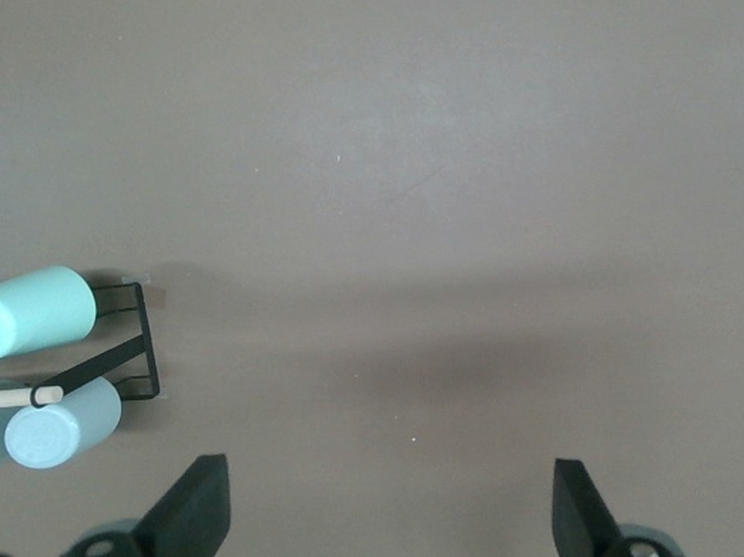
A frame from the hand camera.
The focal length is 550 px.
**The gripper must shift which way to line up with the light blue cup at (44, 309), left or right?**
left

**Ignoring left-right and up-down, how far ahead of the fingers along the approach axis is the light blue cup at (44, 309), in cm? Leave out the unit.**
31.3

